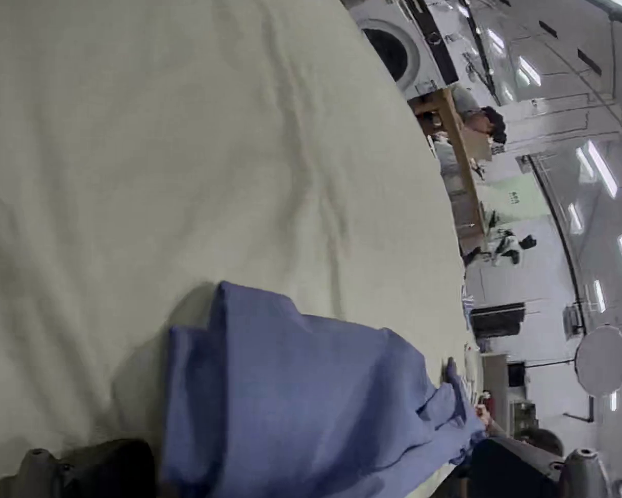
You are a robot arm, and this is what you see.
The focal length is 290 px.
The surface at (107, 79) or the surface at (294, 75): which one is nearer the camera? surface at (107, 79)
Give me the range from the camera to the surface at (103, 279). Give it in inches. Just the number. 3.1
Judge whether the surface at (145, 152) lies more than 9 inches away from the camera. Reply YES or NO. NO
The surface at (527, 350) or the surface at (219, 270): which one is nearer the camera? surface at (219, 270)
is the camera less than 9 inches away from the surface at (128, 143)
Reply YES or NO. YES
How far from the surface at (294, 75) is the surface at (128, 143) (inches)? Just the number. 7.0
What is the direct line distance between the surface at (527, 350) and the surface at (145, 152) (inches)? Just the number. 362.2
